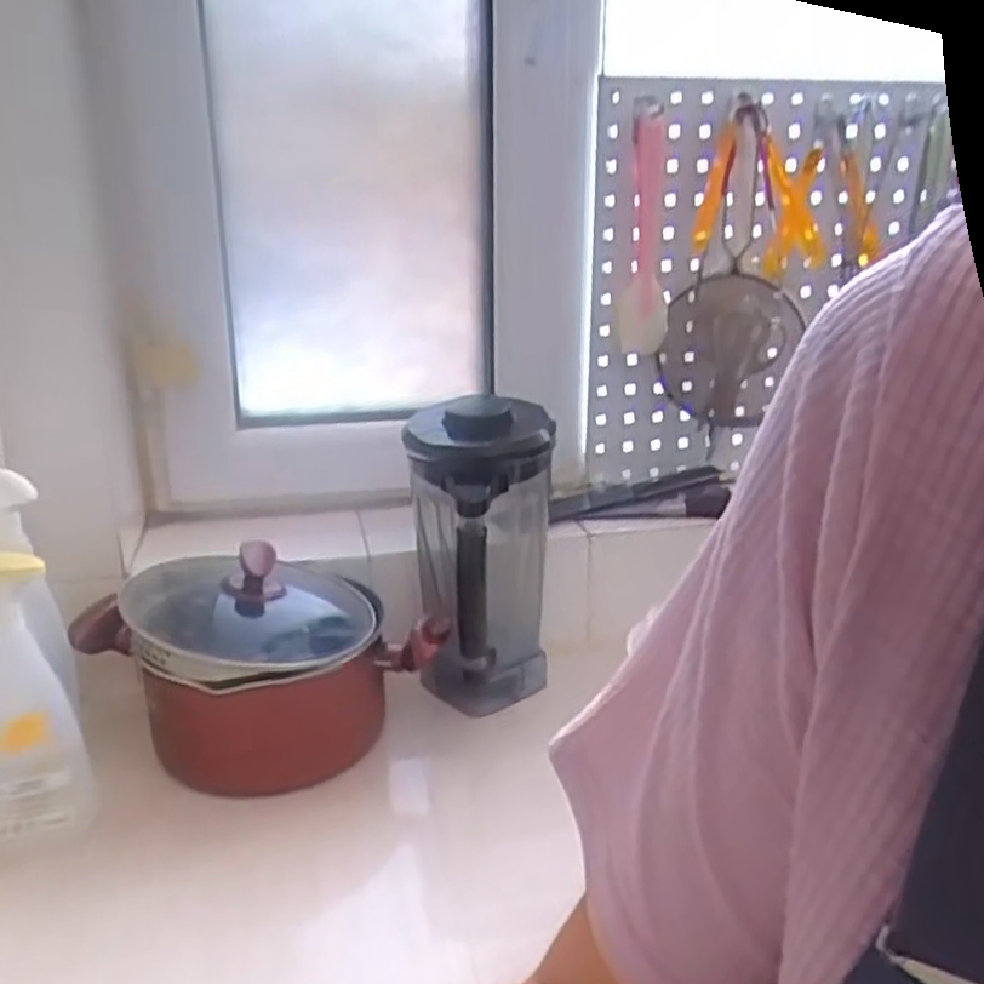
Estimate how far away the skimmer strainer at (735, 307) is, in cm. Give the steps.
Edge pixels: (762, 109), (676, 407)
Real size: about 36.2 cm
Apparent size = sqrt((762 - 676)^2 + (407 - 109)^2) = 310 px
Focal length: about 950 px
Depth = focal length * real size / apparent size = 950 * 36.2 / 310 = 110.9 cm
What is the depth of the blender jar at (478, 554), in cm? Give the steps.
Edge pixels: (478, 395), (478, 715)
Real size: about 32.0 cm
Apparent size = 715 - 395 = 320 px
Depth = focal length * real size / apparent size = 950 * 32.0 / 320 = 95.0 cm
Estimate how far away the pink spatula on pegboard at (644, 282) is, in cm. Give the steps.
Edge pixels: (643, 102), (641, 355)
Real size: about 28.3 cm
Apparent size = sqrt((643 - 641)^2 + (355 - 102)^2) = 253 px
Depth = focal length * real size / apparent size = 950 * 28.3 / 253 = 106.3 cm
